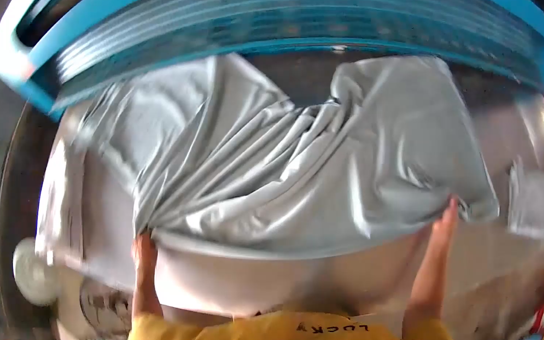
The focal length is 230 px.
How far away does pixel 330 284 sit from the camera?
48.2 centimetres

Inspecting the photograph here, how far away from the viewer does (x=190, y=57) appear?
767 millimetres

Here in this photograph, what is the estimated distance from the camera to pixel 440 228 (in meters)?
0.409

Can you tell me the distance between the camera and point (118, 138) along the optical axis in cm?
70.7

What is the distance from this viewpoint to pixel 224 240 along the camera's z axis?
535mm

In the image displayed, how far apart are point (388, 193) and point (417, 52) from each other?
1.977 feet

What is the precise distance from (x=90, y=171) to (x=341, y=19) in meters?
1.133

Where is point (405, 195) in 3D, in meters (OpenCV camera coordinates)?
(0.344, 0.068, 0.505)

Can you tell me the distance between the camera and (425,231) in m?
0.444

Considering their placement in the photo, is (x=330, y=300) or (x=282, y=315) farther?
(x=330, y=300)

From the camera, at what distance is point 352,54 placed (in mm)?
684

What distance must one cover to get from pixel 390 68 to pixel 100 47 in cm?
131.8

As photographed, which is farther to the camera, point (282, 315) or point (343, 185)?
point (343, 185)

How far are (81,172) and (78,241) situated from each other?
288 mm

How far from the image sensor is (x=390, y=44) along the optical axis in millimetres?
659

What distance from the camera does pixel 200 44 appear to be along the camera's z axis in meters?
0.749

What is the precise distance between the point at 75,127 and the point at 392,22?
1478 millimetres

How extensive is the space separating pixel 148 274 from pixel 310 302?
1.391 ft

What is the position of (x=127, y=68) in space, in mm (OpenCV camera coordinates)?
(-694, -480, 831)

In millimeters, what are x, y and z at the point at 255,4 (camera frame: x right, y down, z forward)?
(-63, -609, 667)
